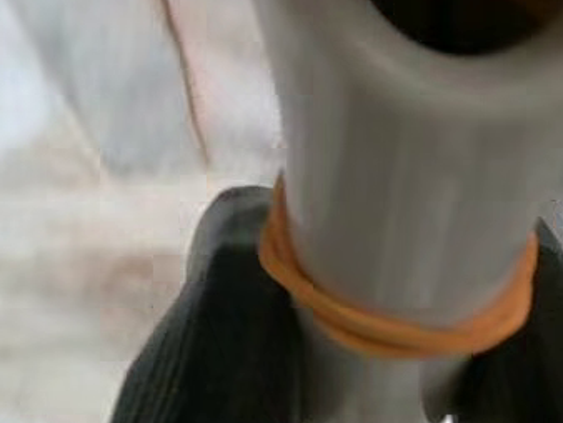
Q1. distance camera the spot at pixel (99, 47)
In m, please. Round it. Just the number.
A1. 0.66

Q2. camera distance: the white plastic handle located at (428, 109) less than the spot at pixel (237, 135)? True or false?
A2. True.

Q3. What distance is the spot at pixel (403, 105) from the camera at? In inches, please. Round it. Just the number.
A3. 3

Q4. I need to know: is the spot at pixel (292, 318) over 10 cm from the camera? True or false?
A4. False.

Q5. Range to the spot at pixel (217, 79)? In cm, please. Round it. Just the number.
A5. 65

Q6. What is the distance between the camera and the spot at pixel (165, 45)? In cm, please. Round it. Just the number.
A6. 65

